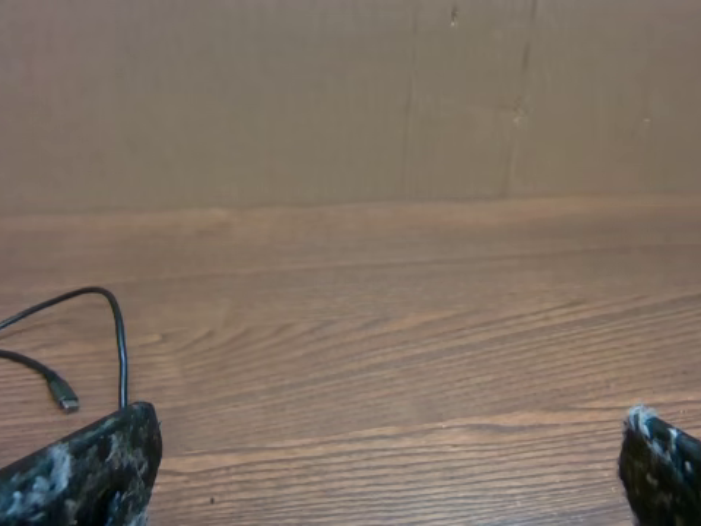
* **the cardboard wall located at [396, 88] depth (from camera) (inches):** 22.4
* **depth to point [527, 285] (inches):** 17.8
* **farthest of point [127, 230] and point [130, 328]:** point [127, 230]
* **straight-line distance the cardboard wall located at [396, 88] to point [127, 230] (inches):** 13.8
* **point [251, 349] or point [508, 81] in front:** point [251, 349]
